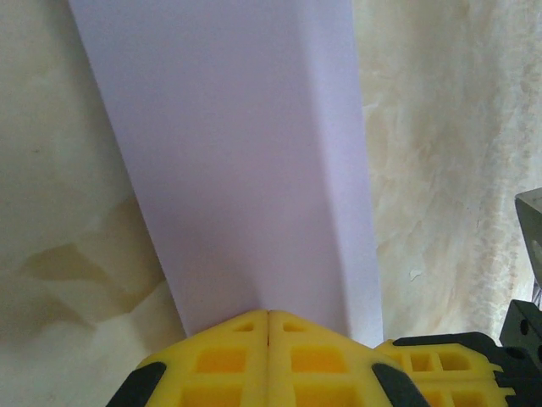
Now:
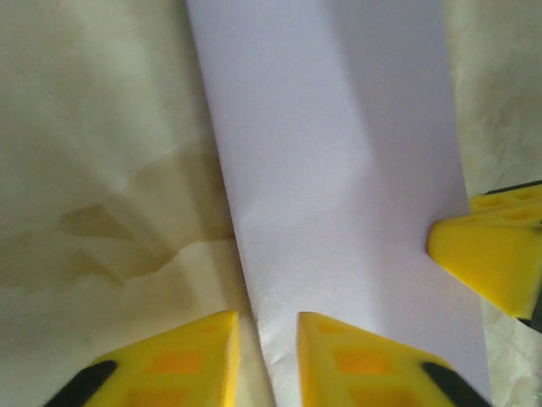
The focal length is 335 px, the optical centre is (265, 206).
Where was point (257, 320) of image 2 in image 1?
hidden
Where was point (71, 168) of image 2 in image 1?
[41, 205]
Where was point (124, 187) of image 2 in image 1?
[98, 223]
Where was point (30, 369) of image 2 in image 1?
out of view
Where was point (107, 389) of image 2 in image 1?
on the gripper
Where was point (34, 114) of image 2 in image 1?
out of view
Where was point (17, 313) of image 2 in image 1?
out of view
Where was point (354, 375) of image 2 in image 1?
on the gripper
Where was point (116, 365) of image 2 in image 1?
on the gripper
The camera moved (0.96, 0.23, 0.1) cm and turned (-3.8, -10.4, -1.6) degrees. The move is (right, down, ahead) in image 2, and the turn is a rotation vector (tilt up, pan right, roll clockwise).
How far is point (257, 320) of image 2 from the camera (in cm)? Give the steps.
Match in image 1: hidden, so can't triangulate
Depth by eye ~ 10.3 cm
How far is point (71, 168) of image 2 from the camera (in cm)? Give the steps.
Match in image 1: (41, 205)
Lens distortion: small
Without the rotation = (41, 205) rotated by (3.8, 10.4, 1.6) degrees = (120, 179)
Parallax in x = 120 - 71 = 49 px
Pixels from centre = 120 - 265 = -145 px
Depth = (focal length * move right - pixels from centre * move ahead) / parallax = (335 * 0.96 - (-145) * 0.1) / 49 = (321.6 - (-14.5)) / 49 = 336.1 / 49 = 6.9 cm
